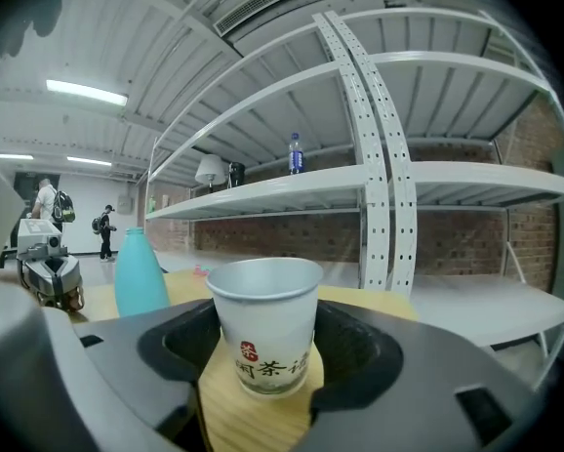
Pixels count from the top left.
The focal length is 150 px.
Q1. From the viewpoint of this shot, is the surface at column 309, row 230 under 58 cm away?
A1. No.

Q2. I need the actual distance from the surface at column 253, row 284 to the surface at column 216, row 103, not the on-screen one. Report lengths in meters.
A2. 1.324 m.

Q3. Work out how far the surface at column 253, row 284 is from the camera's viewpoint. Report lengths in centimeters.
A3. 10.2 cm.

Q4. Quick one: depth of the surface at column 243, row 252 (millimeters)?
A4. 1354 mm.

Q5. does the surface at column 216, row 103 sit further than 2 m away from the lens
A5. No.

